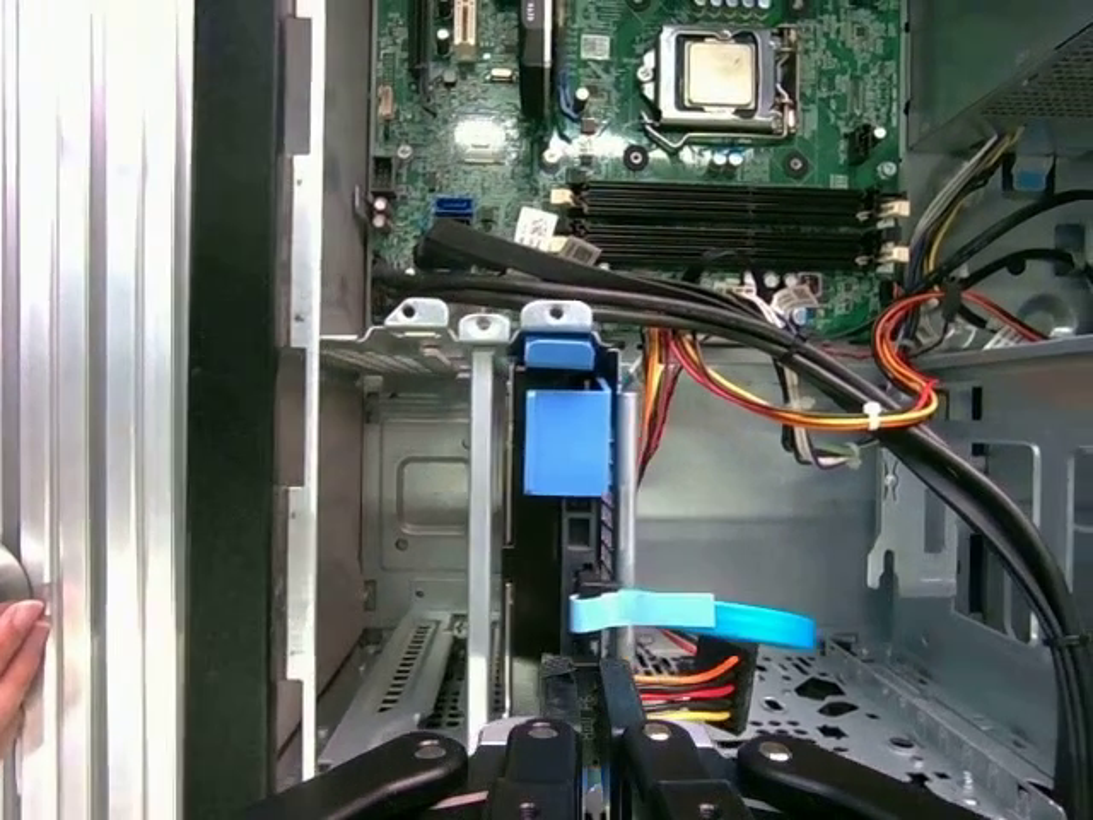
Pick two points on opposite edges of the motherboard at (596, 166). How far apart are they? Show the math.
Physical span ≈ 24.3 cm
Opposite edges: (373, 166), (899, 166)
Span in the image = 899 - 373 = 526 px
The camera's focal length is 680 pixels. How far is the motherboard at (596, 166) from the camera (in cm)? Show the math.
Depth = focal length * physical span / span in the image = 680 * 24.3 / 526 = 31.4 cm
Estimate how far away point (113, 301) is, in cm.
31.6
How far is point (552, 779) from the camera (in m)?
0.094
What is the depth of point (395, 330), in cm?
17.2
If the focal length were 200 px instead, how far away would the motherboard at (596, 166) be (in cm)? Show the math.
Depth = focal length * physical span / span in the image = 200 * 24.3 / 526 = 9.2 cm
